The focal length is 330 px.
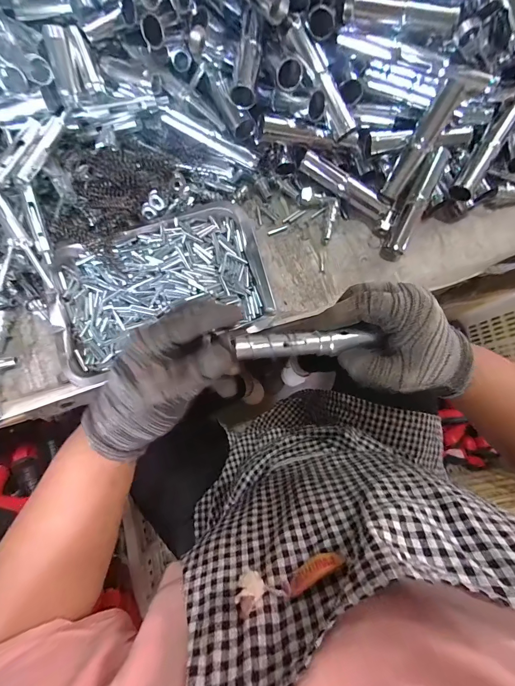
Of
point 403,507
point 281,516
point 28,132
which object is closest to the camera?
point 403,507

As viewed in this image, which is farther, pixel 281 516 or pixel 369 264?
pixel 369 264

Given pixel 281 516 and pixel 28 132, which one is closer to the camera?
pixel 281 516

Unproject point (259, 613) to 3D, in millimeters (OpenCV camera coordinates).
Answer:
(1, 165, 202)

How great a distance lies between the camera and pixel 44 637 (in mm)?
239

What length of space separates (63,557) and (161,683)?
12.5 centimetres

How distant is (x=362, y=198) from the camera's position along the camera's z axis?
42.3 cm

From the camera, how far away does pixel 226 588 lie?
0.226 metres

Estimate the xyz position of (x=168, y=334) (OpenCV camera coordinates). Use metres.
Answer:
(-0.066, -0.007, 0.245)

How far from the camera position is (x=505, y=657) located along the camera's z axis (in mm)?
150

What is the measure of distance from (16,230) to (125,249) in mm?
116

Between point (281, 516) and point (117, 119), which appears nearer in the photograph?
point (281, 516)

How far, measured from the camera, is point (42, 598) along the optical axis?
0.257 metres

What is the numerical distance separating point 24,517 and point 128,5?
53.8 centimetres

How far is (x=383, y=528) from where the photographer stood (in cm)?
21.4

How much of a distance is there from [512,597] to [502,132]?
477 millimetres

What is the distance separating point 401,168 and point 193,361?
35.2 cm

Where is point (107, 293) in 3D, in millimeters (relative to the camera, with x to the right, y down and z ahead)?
(-183, -60, 403)

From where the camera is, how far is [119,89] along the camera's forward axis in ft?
1.351

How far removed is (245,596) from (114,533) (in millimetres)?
154

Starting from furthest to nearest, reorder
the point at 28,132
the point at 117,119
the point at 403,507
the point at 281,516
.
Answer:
1. the point at 117,119
2. the point at 28,132
3. the point at 281,516
4. the point at 403,507

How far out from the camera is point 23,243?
0.378 metres

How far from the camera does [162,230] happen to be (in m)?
0.405
